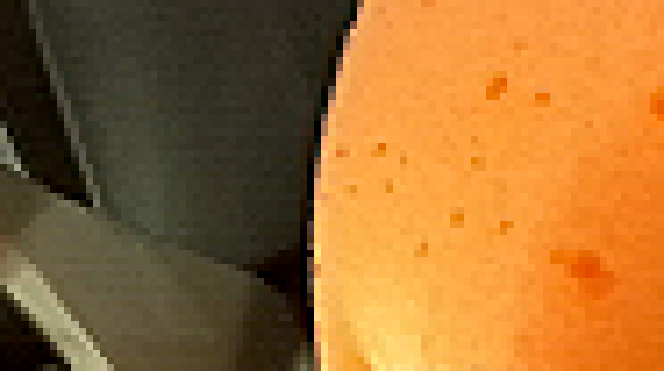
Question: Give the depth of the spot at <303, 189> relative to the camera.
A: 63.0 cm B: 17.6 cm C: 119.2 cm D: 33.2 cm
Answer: D

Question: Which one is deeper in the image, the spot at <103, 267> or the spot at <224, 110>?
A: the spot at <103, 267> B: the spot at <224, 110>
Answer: B

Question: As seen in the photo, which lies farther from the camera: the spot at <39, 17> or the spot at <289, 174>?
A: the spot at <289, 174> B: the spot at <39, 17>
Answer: B

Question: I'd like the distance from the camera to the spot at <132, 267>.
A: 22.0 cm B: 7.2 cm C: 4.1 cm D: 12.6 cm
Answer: A

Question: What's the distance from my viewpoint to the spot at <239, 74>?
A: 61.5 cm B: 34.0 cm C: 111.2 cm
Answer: B

